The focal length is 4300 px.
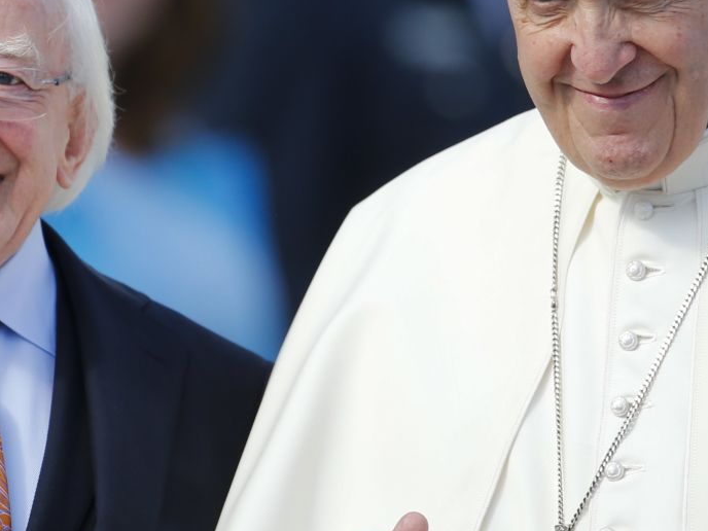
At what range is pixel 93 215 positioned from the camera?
40.9ft

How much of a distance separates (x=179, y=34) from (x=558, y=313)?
6.81 metres

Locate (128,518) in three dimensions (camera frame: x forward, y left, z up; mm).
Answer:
(6333, 332, -372)

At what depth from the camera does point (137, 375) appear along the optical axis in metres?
6.64

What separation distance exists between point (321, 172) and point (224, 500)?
6.90 meters

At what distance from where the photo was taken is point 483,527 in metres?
6.27

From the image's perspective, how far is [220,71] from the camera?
13.3m

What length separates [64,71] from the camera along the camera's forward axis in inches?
260

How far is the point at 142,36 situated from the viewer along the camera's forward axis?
1315cm

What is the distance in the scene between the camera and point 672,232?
21.2ft

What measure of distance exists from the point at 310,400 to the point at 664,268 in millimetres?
579

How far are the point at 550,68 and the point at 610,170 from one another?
221mm

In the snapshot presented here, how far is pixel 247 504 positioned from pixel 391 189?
736 mm

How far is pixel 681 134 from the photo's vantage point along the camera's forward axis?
6.16 metres

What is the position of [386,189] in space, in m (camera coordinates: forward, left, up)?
(6.97, -0.05, 0.12)

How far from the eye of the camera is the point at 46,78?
6.51 meters

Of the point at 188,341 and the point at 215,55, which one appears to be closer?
the point at 188,341

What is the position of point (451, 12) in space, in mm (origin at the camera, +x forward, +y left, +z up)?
(13826, -312, 812)

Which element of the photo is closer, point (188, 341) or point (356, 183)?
point (188, 341)

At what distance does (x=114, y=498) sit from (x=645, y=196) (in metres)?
0.93
